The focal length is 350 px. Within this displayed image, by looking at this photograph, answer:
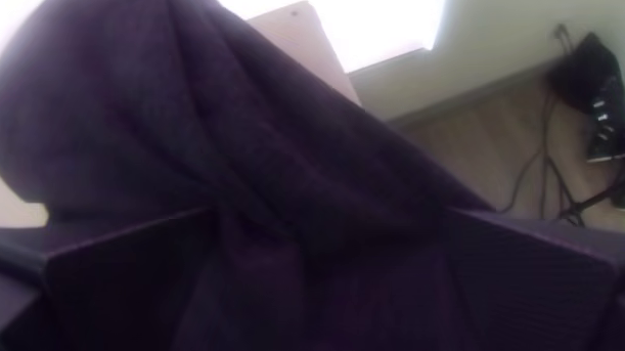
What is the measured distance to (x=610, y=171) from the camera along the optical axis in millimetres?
1087

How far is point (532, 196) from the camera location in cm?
112.3

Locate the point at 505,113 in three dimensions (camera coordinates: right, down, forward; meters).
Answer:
(0.763, -0.228, 1.224)

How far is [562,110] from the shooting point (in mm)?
1188

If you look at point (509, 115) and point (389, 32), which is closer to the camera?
point (389, 32)

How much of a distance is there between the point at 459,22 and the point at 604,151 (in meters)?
0.951

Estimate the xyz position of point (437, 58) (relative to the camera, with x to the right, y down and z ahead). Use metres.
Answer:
(0.339, -0.311, 0.872)

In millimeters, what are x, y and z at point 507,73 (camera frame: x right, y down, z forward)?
(702, -350, 1083)

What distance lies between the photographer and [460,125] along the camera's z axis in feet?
4.057

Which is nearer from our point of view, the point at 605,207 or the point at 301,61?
the point at 301,61

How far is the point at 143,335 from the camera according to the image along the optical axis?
2.81 inches

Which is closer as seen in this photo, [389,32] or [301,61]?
[301,61]

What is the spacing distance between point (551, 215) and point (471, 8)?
2.814 feet

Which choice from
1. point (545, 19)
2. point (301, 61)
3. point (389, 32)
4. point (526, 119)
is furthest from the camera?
point (526, 119)

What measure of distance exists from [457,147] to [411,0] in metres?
0.733

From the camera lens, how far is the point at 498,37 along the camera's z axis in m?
0.845

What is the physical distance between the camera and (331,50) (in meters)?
0.366

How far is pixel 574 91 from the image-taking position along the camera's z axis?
113.8 cm

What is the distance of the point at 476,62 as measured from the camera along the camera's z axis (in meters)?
0.949

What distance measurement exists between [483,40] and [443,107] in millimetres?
394

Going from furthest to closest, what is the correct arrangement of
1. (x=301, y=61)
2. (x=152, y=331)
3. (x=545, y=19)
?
(x=545, y=19) → (x=301, y=61) → (x=152, y=331)

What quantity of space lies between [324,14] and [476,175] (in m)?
0.873

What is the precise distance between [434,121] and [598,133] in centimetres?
73.9
